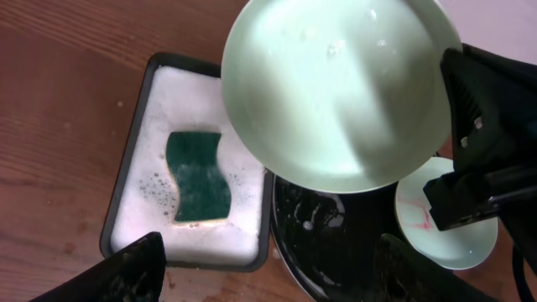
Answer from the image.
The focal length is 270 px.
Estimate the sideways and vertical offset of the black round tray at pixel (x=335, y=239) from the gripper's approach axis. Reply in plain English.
To center the black round tray at pixel (x=335, y=239) on the tool axis, the gripper moves 9.7 cm right and 22.5 cm down.

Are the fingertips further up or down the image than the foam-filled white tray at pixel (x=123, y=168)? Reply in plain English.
In the image, the fingertips appear further down.

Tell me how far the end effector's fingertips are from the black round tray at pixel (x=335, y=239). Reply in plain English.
The Euclidean distance from the gripper fingertips to the black round tray at pixel (x=335, y=239) is 34.1 cm.

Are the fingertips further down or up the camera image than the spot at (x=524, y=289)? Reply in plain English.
In the camera image, the fingertips appear further up.

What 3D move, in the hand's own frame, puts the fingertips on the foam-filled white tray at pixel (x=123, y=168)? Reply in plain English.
The fingertips will meet the foam-filled white tray at pixel (x=123, y=168) after a gripper-frame move of 17.8 cm left, 9.1 cm down and 21.5 cm forward.

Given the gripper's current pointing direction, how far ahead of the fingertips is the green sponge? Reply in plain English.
Counting only the direction the gripper points, the green sponge is ahead of the jaw tips by 22.6 cm.

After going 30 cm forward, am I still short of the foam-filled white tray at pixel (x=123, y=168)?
No.

